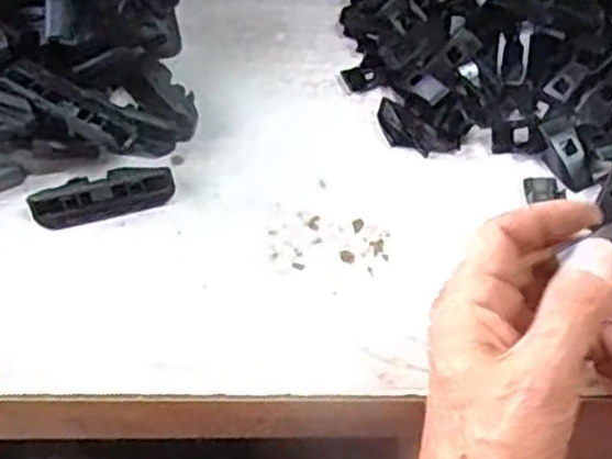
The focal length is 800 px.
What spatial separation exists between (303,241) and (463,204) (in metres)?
0.089

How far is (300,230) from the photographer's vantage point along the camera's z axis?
423 mm

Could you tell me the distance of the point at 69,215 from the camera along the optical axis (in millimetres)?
421

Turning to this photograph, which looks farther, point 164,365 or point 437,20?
point 437,20

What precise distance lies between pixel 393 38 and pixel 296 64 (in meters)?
0.062

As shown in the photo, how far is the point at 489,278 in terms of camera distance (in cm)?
32.6

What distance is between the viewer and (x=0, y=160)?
43.1 centimetres

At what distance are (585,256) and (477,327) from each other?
51 mm

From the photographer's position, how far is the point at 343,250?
16.35 inches

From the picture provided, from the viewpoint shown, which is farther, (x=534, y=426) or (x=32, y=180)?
(x=32, y=180)

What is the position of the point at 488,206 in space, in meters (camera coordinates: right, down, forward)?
(0.099, -0.012, 0.427)

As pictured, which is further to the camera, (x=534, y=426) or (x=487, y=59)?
(x=487, y=59)

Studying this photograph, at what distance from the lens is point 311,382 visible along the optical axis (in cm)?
37.8

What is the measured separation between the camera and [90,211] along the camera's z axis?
0.423 metres

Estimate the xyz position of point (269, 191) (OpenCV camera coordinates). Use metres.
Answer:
(-0.020, -0.021, 0.438)

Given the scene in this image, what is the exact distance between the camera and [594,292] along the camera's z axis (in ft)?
0.969

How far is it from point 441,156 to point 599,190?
0.088 metres

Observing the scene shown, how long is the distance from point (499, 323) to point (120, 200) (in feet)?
0.703

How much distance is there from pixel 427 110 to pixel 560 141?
0.249 ft

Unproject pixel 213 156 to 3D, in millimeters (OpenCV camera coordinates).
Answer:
(-52, -41, 450)

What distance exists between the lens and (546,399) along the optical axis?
282 mm

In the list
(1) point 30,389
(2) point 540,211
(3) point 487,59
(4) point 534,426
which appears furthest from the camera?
(3) point 487,59

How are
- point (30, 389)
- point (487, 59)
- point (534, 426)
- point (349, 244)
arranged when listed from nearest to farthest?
point (534, 426)
point (30, 389)
point (349, 244)
point (487, 59)
